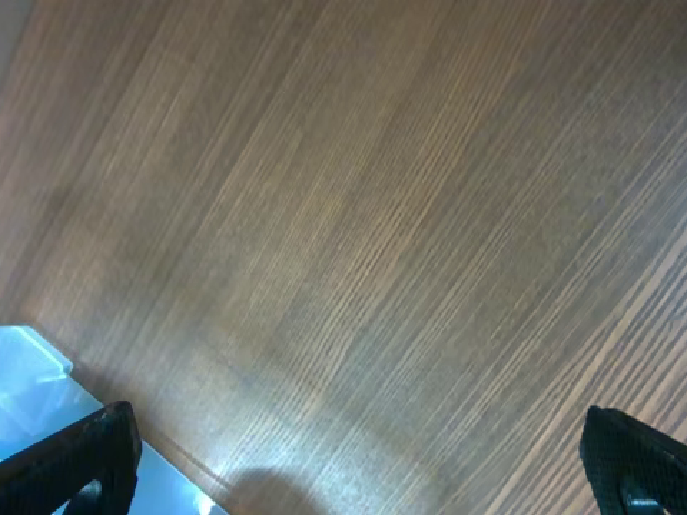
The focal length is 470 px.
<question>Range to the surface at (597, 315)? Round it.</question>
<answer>The estimated depth of the surface at (597, 315) from the camera is 10in.</answer>
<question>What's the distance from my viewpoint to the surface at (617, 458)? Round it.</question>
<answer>The z-distance from the camera to the surface at (617, 458) is 3in.</answer>
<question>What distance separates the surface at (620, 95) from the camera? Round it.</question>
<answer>Relative to the camera, the surface at (620, 95) sits at a depth of 9in.</answer>
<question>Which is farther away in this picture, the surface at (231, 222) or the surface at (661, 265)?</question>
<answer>As for the surface at (231, 222) and the surface at (661, 265), the farther away is the surface at (231, 222).</answer>
